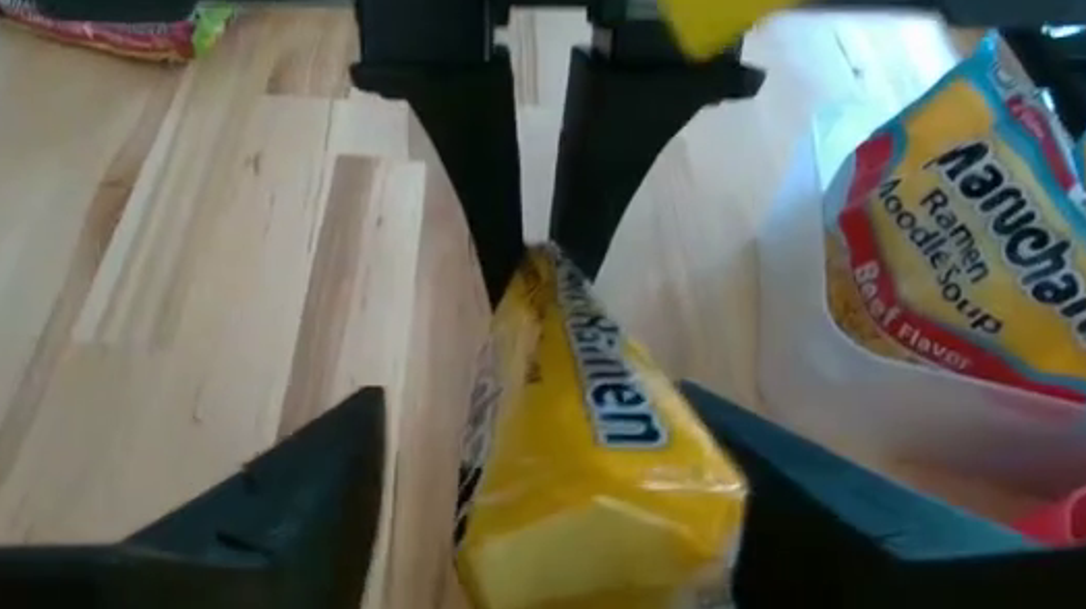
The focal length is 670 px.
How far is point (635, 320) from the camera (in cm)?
28.7
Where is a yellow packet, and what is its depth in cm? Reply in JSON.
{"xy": [970, 233], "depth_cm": 21.5}
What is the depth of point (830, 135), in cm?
28.4
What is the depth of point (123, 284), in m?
0.28
